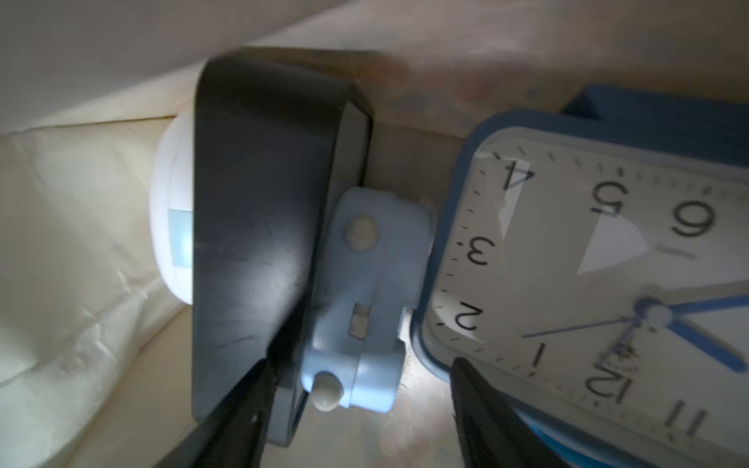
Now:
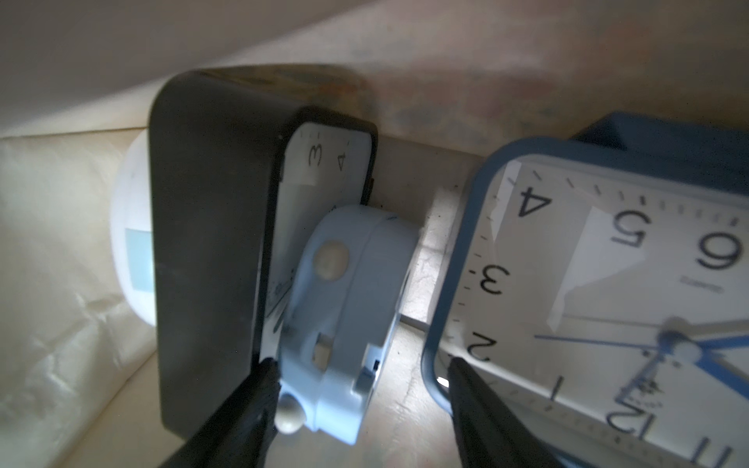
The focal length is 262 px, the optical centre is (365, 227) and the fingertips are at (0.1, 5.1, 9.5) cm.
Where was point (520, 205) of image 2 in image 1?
[505, 178]
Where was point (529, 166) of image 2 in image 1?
[513, 141]
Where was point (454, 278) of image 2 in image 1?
[440, 249]
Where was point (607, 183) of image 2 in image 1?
[586, 156]
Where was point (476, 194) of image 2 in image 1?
[461, 167]
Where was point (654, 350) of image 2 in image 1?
[630, 316]
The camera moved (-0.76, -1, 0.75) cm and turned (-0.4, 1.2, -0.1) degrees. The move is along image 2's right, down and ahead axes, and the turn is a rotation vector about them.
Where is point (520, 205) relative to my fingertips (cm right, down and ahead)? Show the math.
In image 1: (505, 178)
Lens distortion: small
With the camera's turn undone = (505, 178) rotated by (0.4, -1.2, 0.1) degrees = (498, 177)
Shift in y = 177 − 205 = -28 px
Pixels from centre = 177 − 227 = -50 px
Depth = (focal length × move down − pixels from centre × move ahead) / shift = (262 × (-1) − (-50) × 0.75) / (-28) = (-262 − (-37.5)) / (-28) = -224.5 / (-28) = 8.0 cm
Right of the camera = (x − centre x) × depth / focal length = (520 − 365) × 8.0 / 262 = 4.7 cm
Down from the camera = (y − centre y) × depth / focal length = (205 − 227) × 8.0 / 262 = -0.7 cm
From the fingertips = (right, down, depth) − fingertips = (4.7, -0.7, 8.0) − (0.1, 5.1, 9.5) = (4.6, -5.8, -1.5) cm
Would the fingertips close on that exact spot? no
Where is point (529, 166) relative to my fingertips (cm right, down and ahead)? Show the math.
In image 1: (513, 141)
Lens distortion: small
With the camera's turn undone = (513, 141) rotated by (0.4, -1.2, 0.1) degrees = (506, 140)
Shift in y = 140 − 166 = -26 px
Pixels from centre = 140 − 227 = -87 px
Depth = (focal length × move down − pixels from centre × move ahead) / shift = (262 × (-1) − (-87) × 0.75) / (-26) = (-262 − (-65.25)) / (-26) = -196.75 / (-26) = 7.6 cm
Right of the camera ≈ 4.8 cm
Down from the camera ≈ -1.6 cm
From the fingertips = (right, down, depth) − fingertips = (4.8, -1.6, 7.6) − (0.1, 5.1, 9.5) = (4.7, -6.7, -1.9) cm
Would the fingertips close on that exact spot? no
